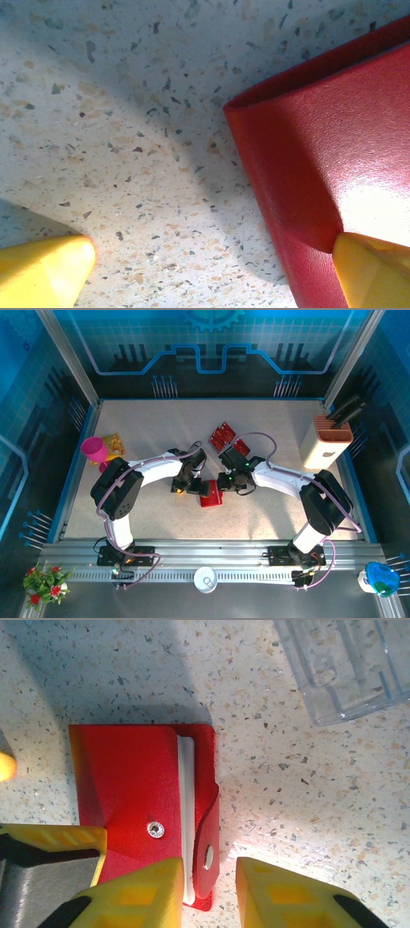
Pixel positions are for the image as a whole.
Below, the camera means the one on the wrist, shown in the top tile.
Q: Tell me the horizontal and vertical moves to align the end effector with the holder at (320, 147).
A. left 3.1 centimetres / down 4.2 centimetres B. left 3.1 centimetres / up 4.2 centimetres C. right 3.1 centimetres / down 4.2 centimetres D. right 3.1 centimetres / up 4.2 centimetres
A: D. right 3.1 centimetres / up 4.2 centimetres
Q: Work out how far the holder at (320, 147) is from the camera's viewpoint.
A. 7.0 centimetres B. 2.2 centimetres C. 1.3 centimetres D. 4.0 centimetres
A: A. 7.0 centimetres
